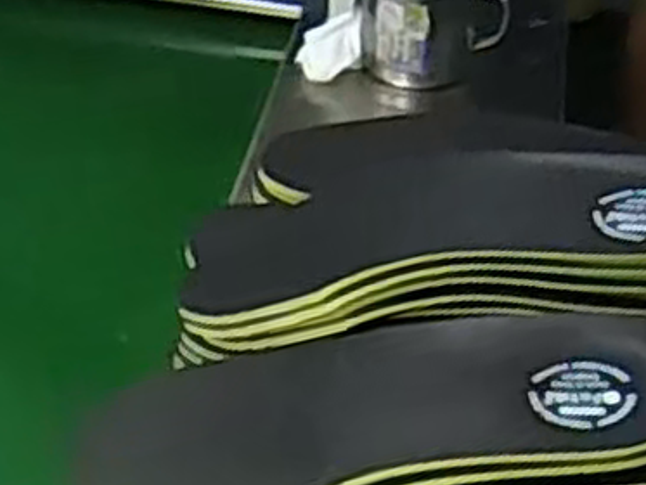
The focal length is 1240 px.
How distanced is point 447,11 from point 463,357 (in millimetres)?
516

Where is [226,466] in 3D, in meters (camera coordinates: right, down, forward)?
(-0.040, 0.094, 0.538)

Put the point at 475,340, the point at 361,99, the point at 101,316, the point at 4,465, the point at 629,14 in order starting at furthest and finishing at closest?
the point at 629,14
the point at 361,99
the point at 101,316
the point at 4,465
the point at 475,340

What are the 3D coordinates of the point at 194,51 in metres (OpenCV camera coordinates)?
(-0.111, -0.168, 1.094)

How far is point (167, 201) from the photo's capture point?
895mm

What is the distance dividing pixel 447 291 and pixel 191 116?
1.515ft

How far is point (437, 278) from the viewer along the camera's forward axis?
57.6 centimetres

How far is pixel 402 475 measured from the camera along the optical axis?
1.615 feet

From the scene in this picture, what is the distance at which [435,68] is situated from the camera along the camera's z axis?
1004 mm

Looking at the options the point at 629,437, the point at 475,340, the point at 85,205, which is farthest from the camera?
the point at 85,205

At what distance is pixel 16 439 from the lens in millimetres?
743

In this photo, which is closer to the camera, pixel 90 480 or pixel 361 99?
pixel 90 480

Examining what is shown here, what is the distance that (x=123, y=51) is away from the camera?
1.099 m

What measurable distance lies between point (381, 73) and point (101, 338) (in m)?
0.359

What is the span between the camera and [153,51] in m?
1.098

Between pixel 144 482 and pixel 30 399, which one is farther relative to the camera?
pixel 30 399

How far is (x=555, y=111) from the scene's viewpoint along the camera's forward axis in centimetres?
104.7

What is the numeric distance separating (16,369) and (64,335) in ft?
0.120

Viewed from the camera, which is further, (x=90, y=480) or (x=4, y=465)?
(x=4, y=465)

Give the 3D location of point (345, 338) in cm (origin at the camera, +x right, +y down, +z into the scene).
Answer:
(1.1, 4.3, 56.7)

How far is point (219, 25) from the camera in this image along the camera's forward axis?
3.708ft

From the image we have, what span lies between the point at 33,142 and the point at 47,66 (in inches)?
4.84

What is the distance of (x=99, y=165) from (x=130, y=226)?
0.286 ft
